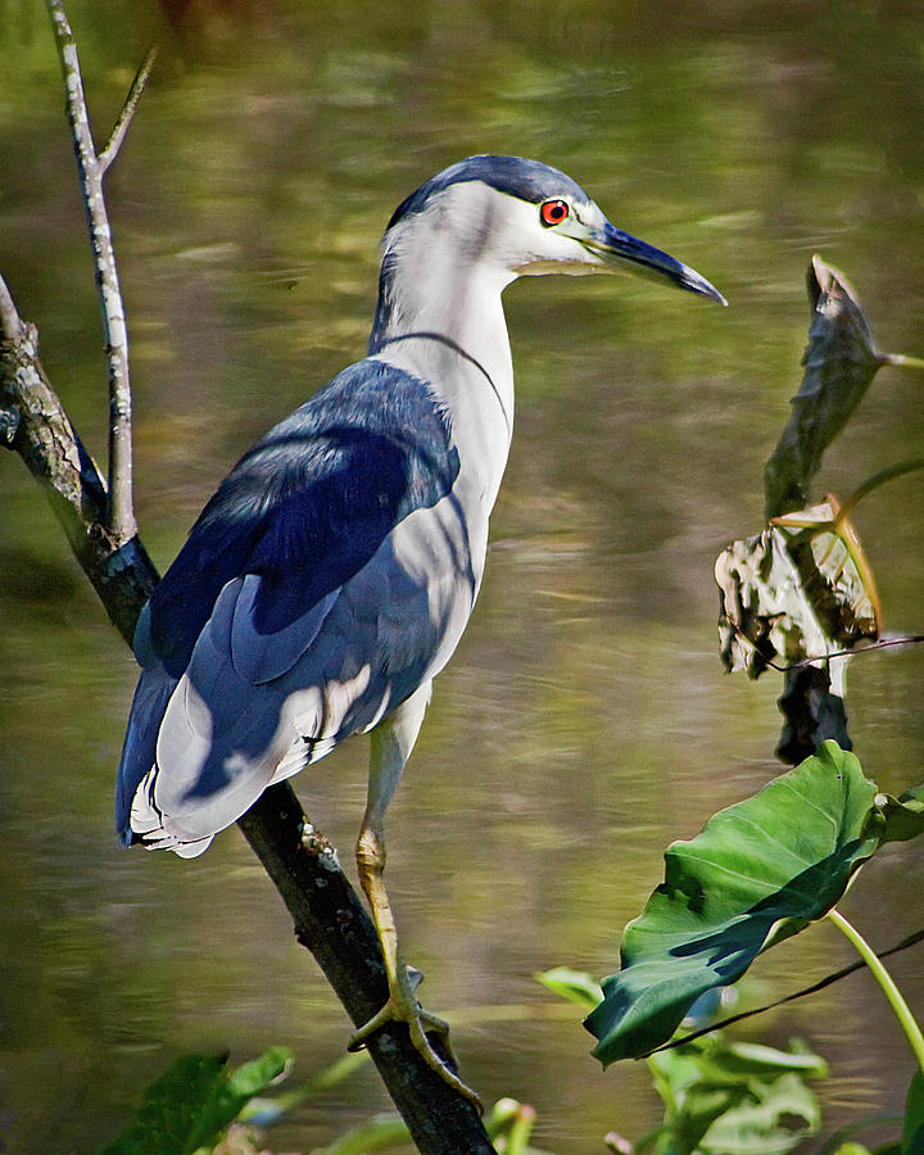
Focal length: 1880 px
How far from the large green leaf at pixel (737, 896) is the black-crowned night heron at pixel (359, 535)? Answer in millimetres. Roughly 250 millimetres in a straight line.
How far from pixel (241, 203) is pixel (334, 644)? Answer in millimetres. Roughly 388 millimetres in a straight line.
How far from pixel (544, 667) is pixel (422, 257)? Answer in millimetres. Roughly 312 millimetres in a straight line.
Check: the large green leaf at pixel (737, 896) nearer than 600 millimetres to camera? nope
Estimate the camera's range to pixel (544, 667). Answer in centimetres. Pixel (544, 667) sits about 118.0 centimetres away.
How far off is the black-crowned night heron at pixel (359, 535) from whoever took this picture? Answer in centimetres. The camera is 92.2 centimetres from the black-crowned night heron at pixel (359, 535).
